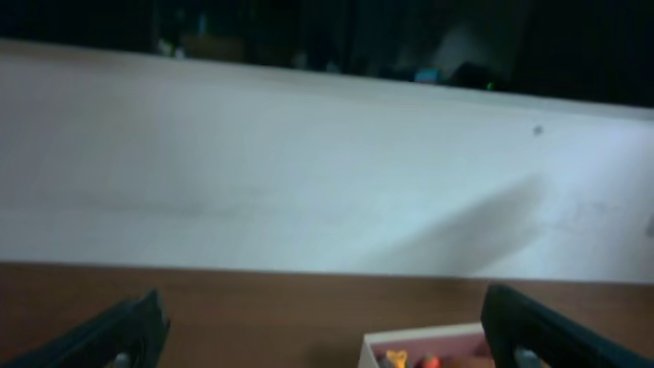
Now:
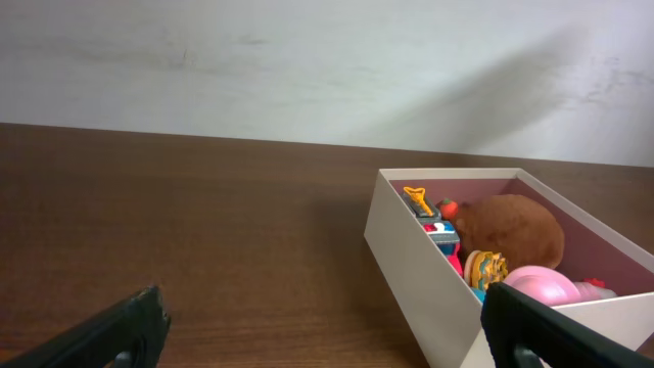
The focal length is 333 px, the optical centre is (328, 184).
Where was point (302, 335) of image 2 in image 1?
out of view
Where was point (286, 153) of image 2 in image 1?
[291, 287]
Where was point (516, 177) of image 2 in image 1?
hidden
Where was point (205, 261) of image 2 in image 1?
out of view
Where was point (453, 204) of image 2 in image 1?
[434, 362]
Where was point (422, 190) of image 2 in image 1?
[403, 355]
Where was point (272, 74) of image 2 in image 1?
[279, 217]
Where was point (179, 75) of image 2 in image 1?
[200, 220]
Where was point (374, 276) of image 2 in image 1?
out of view
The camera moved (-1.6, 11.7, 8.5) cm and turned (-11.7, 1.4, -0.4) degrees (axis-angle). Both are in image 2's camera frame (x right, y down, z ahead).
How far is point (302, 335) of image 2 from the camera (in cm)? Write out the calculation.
Same point in image 1: out of view, so can't triangulate
Estimated depth: about 27.7 cm
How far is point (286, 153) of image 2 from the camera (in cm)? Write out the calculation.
Same point in image 1: (291, 287)
Lens distortion: small
With the camera's turn undone = (291, 287) rotated by (11.7, -1.4, 0.4) degrees = (284, 216)
Disparity in y = 216 - 153 = 63 px
Pixels from centre = 216 - 184 = 32 px
Depth = (focal length * move down - pixels from centre * move ahead) / disparity = (333 * 11.7 - 32 * 8.5) / 63 = (3896.1 - 272) / 63 = 3624.1 / 63 = 57.5 cm
